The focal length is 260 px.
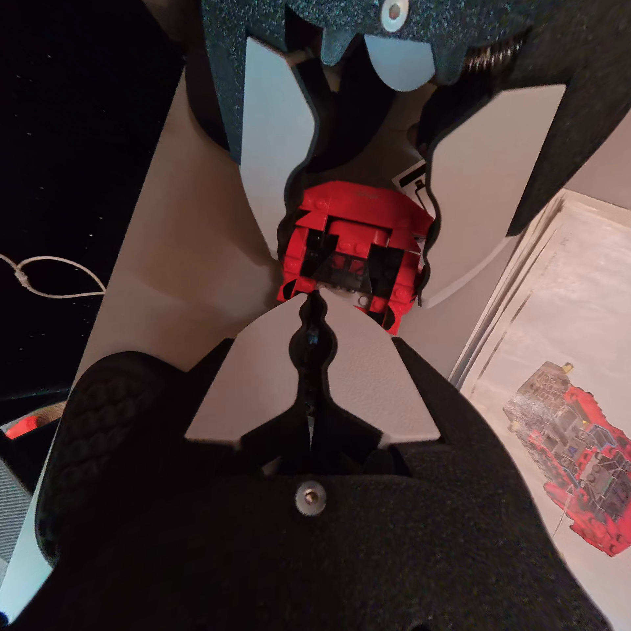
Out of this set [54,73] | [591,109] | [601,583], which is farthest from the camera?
[54,73]

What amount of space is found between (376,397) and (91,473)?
0.726 feet

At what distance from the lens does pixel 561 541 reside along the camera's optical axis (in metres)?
0.123

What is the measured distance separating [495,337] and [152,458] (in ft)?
0.520

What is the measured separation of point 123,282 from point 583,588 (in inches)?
12.21

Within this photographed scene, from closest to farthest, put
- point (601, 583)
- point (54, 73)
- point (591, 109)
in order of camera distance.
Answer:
point (591, 109), point (601, 583), point (54, 73)

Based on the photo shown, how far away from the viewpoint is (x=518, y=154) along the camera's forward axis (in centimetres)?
7.1

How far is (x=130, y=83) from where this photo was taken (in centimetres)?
17.3

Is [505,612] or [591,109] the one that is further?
[591,109]

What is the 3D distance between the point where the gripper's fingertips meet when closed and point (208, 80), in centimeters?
14.0

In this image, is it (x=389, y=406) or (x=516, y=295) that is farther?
(x=516, y=295)

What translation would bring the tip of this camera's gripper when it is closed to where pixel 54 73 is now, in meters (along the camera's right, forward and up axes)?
(-0.142, 0.002, 0.123)

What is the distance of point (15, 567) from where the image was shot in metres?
0.232

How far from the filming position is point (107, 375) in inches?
7.05

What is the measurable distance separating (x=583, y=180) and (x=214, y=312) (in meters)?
0.217

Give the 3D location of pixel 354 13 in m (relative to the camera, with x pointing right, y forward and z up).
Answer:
(0.009, 0.060, 0.069)

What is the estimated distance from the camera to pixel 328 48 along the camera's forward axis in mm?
69

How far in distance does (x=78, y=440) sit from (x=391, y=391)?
22.5 centimetres

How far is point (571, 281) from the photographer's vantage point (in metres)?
0.134

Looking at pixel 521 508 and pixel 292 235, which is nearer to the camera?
pixel 521 508

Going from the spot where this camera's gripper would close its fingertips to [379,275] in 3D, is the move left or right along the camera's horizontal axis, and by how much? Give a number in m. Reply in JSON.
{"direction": "right", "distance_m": 0.033}

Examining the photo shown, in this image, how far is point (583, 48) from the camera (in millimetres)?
54

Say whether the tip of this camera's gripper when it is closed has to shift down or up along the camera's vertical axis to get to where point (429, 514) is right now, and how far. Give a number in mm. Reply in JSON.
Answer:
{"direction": "down", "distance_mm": 45}

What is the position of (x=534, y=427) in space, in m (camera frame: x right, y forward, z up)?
(0.111, 0.134, -0.057)

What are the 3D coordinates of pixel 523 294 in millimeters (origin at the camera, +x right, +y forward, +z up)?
(109, 139, 11)

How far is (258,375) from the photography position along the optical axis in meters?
0.081

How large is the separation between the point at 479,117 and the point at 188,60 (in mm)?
175
